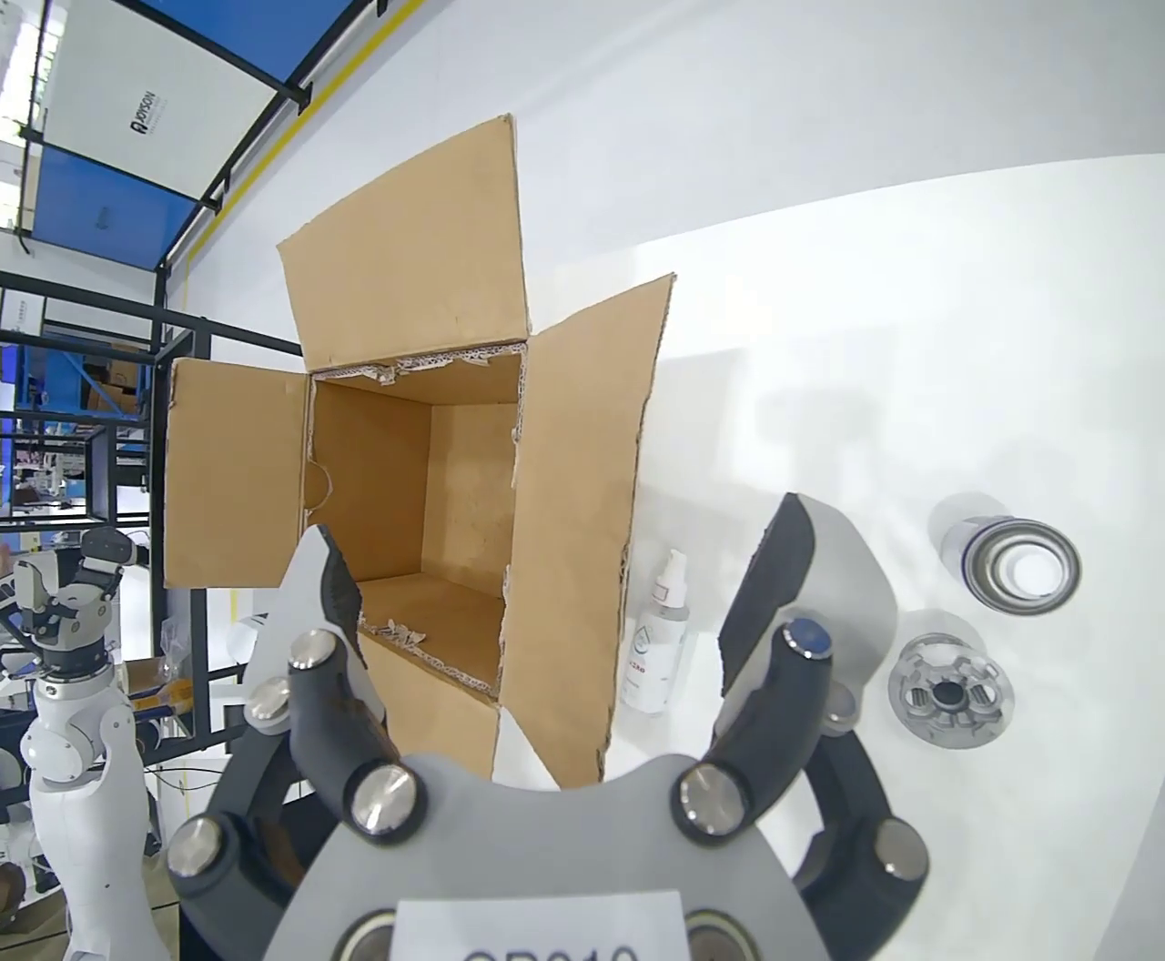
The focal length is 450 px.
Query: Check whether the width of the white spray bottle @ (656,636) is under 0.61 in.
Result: No.
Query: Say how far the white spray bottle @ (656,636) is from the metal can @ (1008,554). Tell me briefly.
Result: Just about 9.2 in.
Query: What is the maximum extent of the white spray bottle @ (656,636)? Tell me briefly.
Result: Somewhere around 5.2 in.
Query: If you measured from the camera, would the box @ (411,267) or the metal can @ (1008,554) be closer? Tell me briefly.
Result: The metal can, by the look of it.
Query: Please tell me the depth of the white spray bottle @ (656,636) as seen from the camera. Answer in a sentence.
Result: The depth is 14.0 in.
